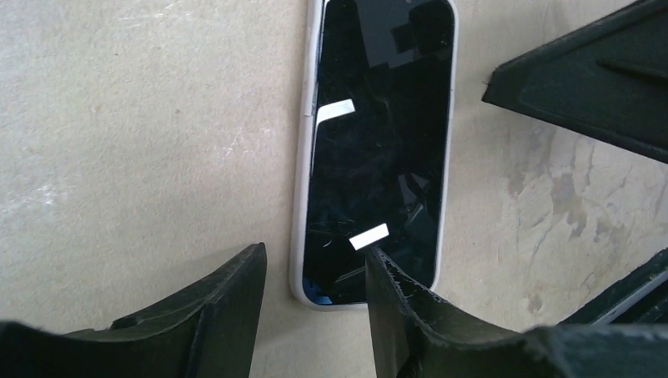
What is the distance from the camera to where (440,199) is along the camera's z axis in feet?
0.62

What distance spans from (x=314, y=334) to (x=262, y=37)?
0.13m

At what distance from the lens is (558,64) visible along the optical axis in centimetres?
12.6

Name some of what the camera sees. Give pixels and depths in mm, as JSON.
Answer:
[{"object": "phone", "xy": [379, 150], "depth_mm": 170}]

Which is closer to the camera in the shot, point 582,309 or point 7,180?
point 7,180

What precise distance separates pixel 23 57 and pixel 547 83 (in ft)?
0.59

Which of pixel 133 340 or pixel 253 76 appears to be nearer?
pixel 133 340

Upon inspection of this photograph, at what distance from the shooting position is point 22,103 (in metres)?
0.12

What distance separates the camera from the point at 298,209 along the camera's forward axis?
15.7 cm

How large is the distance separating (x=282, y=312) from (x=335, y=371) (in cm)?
4.2

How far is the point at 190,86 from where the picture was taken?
138 mm

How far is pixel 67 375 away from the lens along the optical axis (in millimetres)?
42

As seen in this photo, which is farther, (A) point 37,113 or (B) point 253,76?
(B) point 253,76

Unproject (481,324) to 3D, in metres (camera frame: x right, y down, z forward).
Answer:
(0.031, 0.028, 0.073)

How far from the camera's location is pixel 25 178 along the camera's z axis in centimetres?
11.7

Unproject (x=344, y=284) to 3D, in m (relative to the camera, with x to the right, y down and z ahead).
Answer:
(0.005, 0.045, 0.166)

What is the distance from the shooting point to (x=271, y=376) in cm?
15.6

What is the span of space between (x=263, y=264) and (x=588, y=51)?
0.14m
